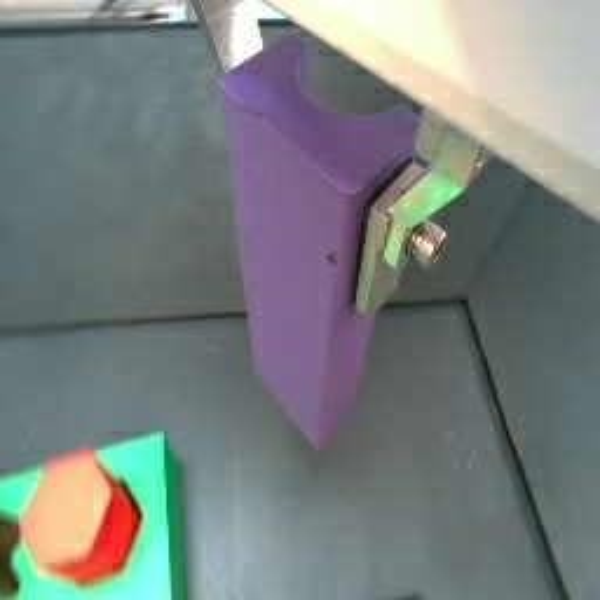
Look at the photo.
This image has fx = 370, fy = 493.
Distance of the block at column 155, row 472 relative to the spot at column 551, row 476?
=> Looks like 317 mm.
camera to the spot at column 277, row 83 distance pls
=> That's 121 mm.
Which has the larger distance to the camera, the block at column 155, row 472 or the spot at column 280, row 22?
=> The spot at column 280, row 22 is deeper.
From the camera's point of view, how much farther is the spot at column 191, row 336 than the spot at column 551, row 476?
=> Something like 79 mm.
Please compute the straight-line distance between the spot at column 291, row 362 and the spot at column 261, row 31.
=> The distance is about 263 mm.
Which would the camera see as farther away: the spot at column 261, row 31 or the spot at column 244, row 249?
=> That would be the spot at column 261, row 31.
